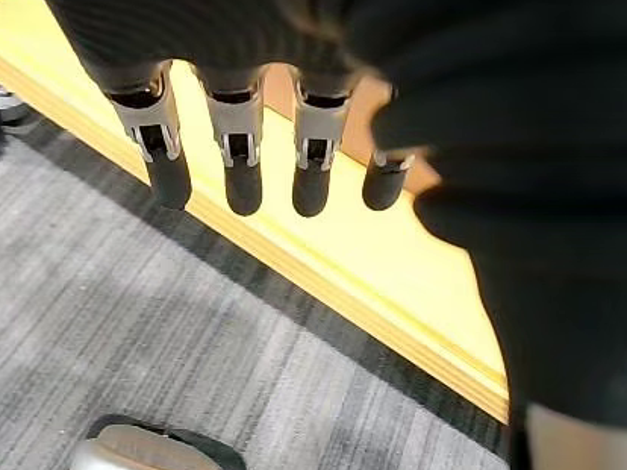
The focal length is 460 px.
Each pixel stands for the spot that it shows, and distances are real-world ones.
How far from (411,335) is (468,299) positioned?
0.250ft

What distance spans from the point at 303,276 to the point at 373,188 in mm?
308

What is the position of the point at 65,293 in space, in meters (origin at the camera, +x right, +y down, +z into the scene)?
(-0.289, 0.068, 0.510)

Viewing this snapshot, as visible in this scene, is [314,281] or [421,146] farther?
[314,281]

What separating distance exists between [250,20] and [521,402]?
72mm

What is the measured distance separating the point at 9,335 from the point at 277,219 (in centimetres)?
33.0

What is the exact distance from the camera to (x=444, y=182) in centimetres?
6.7

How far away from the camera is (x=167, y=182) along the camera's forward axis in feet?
0.51

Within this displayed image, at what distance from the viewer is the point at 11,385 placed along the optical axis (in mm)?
450

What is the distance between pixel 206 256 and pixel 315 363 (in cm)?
20.1

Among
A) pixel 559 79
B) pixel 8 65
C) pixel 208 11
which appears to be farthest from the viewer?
pixel 8 65

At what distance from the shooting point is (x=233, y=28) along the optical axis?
0.252 ft

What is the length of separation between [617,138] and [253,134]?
113mm

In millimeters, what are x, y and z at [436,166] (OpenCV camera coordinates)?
(17, -9, 68)

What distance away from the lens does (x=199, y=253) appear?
59.3cm

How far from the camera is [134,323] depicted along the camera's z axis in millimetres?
522

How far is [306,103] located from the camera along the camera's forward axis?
5.07 inches

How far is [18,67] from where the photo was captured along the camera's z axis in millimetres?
407

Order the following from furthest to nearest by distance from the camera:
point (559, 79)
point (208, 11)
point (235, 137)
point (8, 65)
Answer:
point (8, 65) > point (235, 137) > point (208, 11) > point (559, 79)

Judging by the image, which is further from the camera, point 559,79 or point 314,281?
point 314,281

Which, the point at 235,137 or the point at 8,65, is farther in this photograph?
the point at 8,65

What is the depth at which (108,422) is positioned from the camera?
0.47 metres

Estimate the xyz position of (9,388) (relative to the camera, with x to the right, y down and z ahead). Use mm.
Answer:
(-323, 163, 448)
